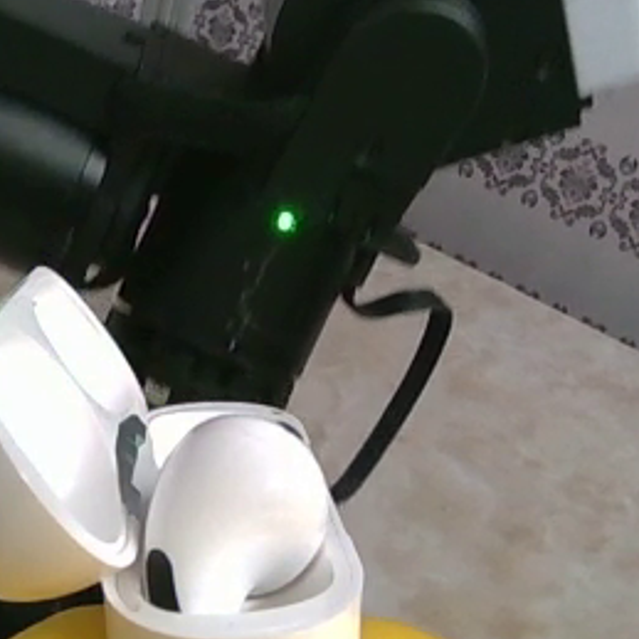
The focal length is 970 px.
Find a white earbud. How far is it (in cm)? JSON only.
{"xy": [240, 502], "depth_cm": 7.7}
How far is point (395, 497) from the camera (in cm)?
50.1
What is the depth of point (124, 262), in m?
0.258
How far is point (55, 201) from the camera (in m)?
0.235
